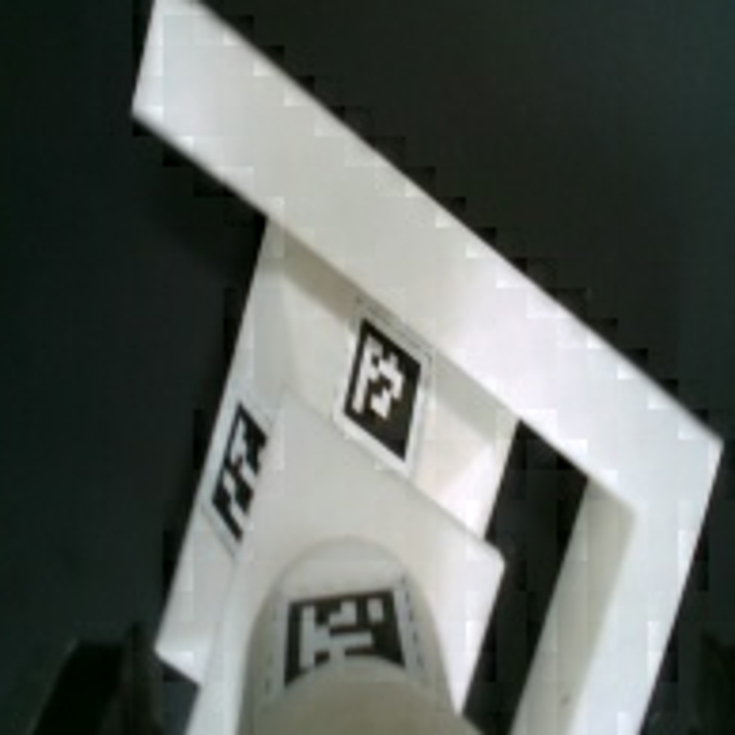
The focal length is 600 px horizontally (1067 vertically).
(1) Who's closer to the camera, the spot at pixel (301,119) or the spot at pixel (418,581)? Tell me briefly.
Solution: It's the spot at pixel (418,581).
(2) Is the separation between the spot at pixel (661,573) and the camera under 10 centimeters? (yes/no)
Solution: no
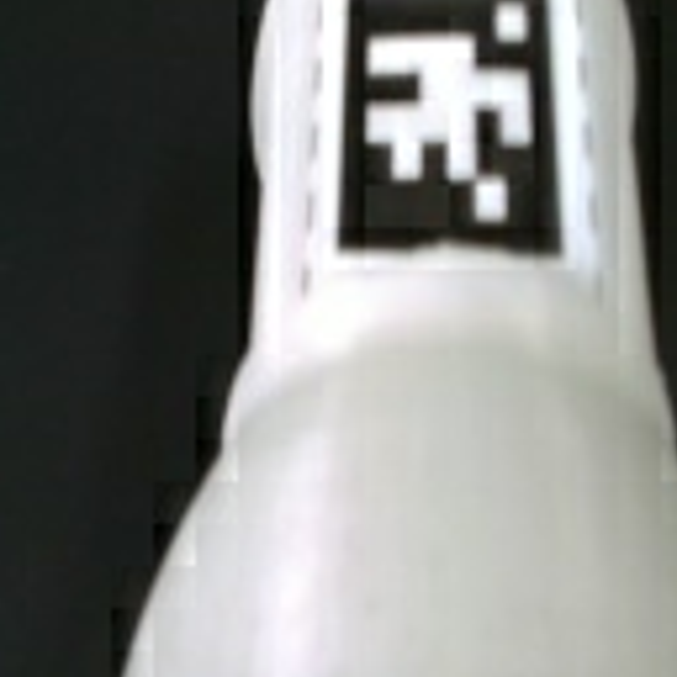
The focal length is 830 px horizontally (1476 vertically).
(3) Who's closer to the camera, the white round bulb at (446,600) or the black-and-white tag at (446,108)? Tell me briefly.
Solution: It's the white round bulb.
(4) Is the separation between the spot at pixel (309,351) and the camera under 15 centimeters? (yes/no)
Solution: yes
